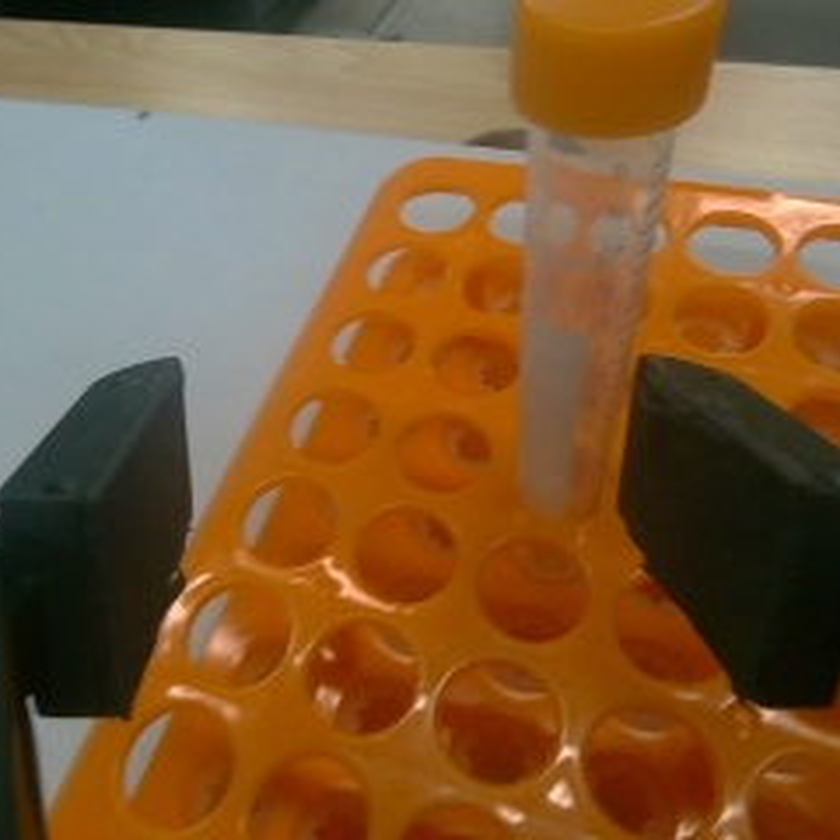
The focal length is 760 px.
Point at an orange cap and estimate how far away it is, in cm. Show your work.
Position in the image: (614, 57)
Edge pixels: (512, 68), (708, 68)
Size in the image = 708 - 512 = 196 px
True size ≈ 2.0 cm
Distance from the camera = focal length × true size / size in the image = 760 × 2.0 / 196 = 7.8 cm
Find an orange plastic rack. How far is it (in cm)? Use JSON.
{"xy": [432, 673], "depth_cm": 12.2}
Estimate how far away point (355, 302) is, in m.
0.173
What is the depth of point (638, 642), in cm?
12.3
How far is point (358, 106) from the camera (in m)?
0.338
